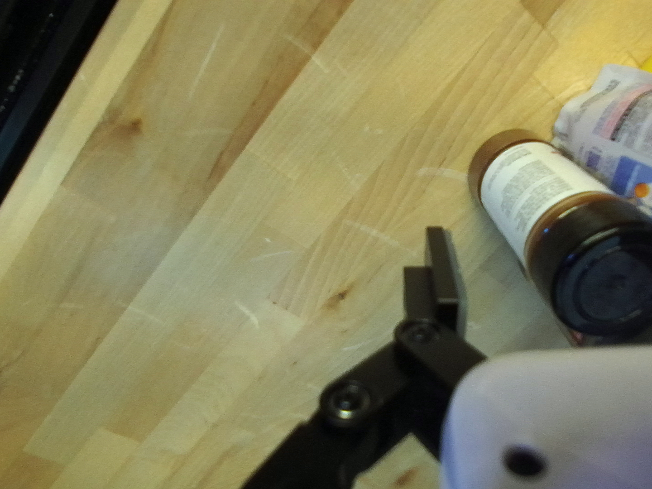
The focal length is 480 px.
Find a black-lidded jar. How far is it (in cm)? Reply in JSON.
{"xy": [597, 253], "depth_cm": 14.8}
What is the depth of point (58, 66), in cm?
20.2
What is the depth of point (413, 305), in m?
0.14
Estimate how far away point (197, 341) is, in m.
0.28
